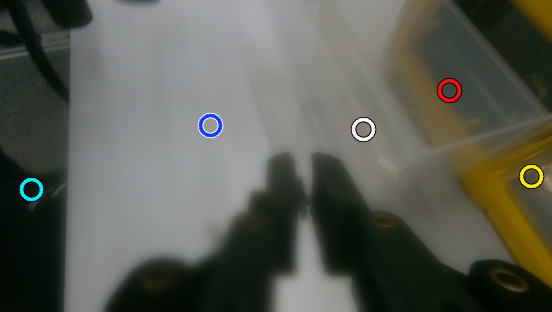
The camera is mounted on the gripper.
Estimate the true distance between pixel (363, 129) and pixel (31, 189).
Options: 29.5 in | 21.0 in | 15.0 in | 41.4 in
15.0 in
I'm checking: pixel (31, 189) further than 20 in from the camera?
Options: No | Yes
No
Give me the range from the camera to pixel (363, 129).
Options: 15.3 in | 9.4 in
9.4 in
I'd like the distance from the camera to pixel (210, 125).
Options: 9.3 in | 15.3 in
9.3 in
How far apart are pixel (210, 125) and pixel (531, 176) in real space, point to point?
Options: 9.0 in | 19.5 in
9.0 in
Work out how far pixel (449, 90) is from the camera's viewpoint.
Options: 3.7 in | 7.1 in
7.1 in
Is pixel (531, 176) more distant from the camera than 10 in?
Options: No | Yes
No
